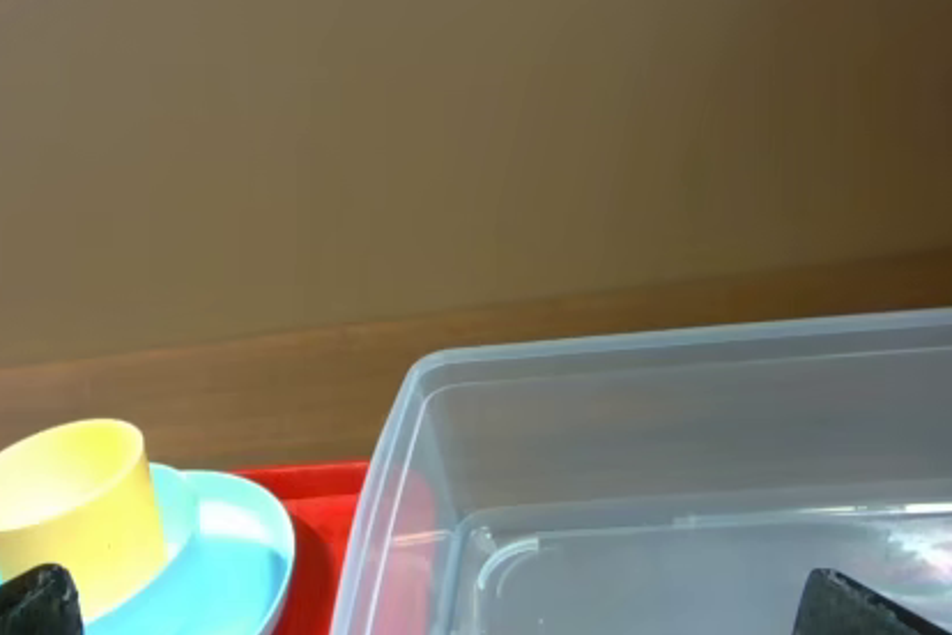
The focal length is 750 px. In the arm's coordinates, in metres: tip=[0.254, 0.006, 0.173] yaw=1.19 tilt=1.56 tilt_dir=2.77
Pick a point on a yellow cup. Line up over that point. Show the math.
Yellow cup: at (58, 502)
Spot straight below the gripper: below the image
Offset right in the image ≈ -0.179 m
Offset up in the image ≈ 0.180 m
Image right, in the arm's axes = (cos(yaw), sin(yaw)) = (cos(1.19), sin(1.19)) = (0.372, 0.928)
Image up, in the arm's axes = (-sin(yaw), cos(yaw)) = (-0.928, 0.372)
Move = offset right * image right + offset up * image up = -0.179 * (0.372, 0.928) + 0.180 * (-0.928, 0.372) = (-0.234, -0.099) m
Target = tip + move = (0.254, 0.006) + (-0.234, -0.099) = (0.020, -0.093) m
Length of the move = sqrt((-0.234)^2 + (-0.099)^2) = 0.254 m
Lined up before moving (within 0.02 m)? 0.254 >= 0.02, so no
